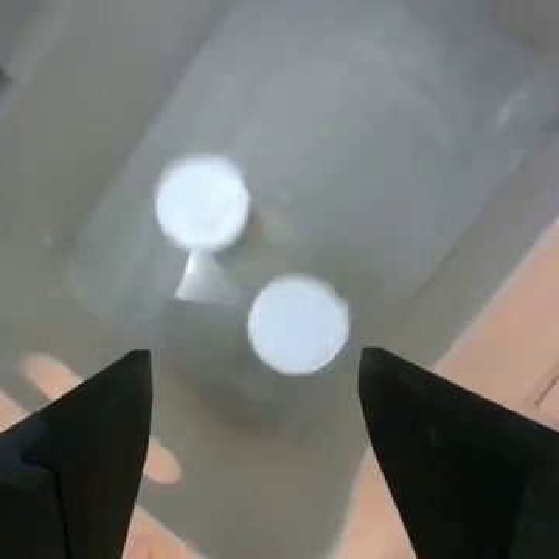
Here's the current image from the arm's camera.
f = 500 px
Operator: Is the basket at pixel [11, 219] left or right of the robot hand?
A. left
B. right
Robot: A.
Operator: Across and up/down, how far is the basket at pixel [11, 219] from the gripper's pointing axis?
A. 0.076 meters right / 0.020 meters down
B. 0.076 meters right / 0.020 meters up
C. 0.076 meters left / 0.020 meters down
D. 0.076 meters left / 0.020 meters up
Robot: D.
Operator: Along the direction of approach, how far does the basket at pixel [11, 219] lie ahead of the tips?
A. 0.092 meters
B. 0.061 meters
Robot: B.
